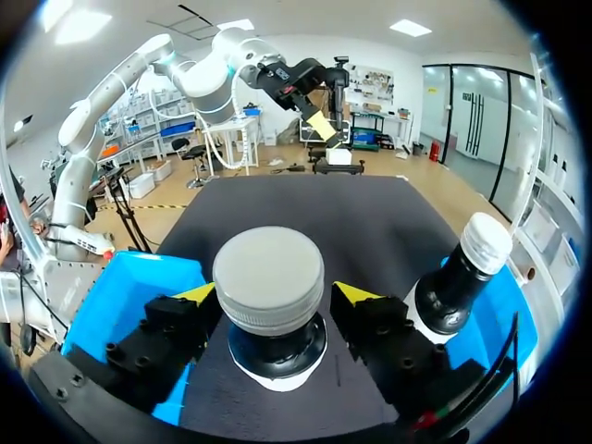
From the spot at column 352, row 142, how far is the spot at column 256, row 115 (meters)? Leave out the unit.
1.966

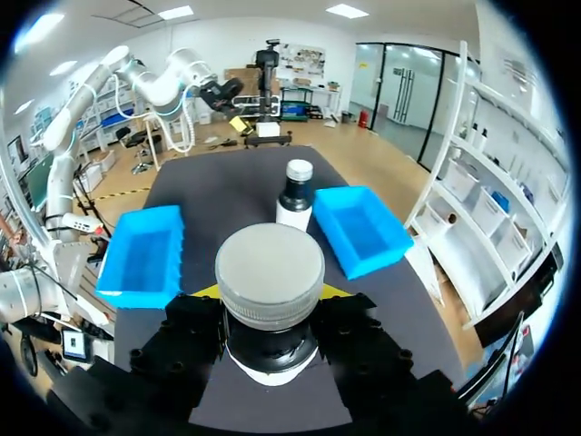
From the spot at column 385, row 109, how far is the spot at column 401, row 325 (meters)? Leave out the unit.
4.460

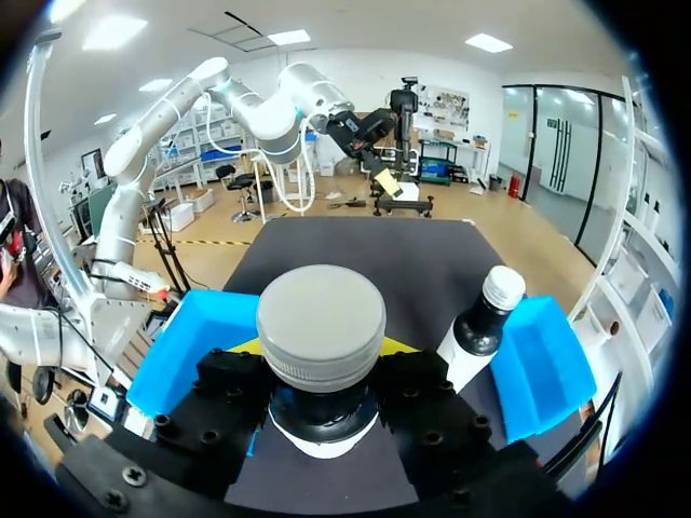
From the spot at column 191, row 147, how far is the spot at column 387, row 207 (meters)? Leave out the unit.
4.153

